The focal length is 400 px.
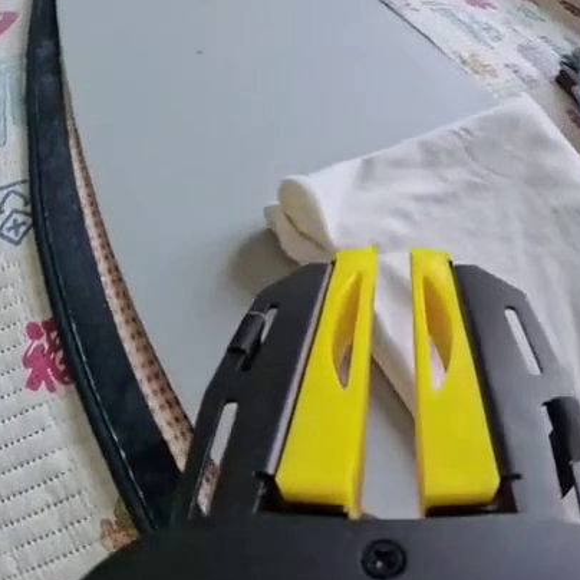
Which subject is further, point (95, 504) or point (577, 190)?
point (577, 190)

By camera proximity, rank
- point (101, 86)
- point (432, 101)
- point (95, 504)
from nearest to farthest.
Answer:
point (95, 504)
point (101, 86)
point (432, 101)

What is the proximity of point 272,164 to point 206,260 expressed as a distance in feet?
0.386

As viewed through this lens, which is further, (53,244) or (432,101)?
(432,101)

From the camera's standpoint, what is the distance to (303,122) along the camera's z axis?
401 mm

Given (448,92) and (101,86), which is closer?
(101,86)

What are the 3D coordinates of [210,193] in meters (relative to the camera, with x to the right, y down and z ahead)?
(-0.071, -0.081, 0.343)

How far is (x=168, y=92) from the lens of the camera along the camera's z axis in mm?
397

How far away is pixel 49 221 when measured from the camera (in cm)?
31.3

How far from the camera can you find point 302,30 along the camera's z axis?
0.501 metres

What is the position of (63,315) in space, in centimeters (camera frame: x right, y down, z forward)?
(-16.9, 2.2, 28.4)

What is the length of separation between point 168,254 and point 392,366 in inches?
7.30

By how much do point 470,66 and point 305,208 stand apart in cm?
49.9

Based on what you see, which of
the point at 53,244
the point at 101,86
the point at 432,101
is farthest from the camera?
the point at 432,101

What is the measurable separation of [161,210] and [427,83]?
0.392 m

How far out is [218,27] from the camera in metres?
0.474

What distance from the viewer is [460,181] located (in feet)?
1.088

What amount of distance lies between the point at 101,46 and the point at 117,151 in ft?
0.650

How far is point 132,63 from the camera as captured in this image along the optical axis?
0.414 meters

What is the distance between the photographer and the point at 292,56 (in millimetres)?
461

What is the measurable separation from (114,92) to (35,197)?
0.478 ft

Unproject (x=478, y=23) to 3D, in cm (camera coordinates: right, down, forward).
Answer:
(39.7, -59.9, 70.6)

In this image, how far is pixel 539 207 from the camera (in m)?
0.316
